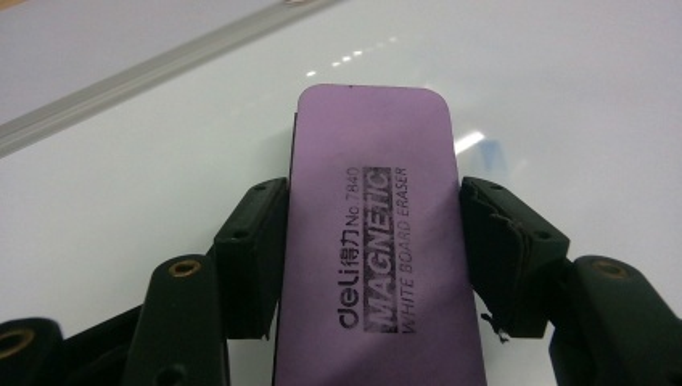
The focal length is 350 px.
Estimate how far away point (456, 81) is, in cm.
15.4
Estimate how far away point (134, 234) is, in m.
0.134
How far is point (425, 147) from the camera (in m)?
0.097
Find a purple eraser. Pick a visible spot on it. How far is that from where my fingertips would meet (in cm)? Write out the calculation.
Where the fingertips would meet: pixel (370, 216), depth: about 11.4 cm
Purple eraser: pixel (380, 327), depth: about 7.7 cm
Forward = object depth - fingertip depth = 7.7 - 11.4 = -3.7 cm
Right of the fingertips: about -0.1 cm
Down from the fingertips: about 2.2 cm
Straight-line distance = sqrt(forward^2 + right^2 + down^2) = sqrt((-3.7)^2 + (-0.1)^2 + 2.2^2) = 4.3 cm
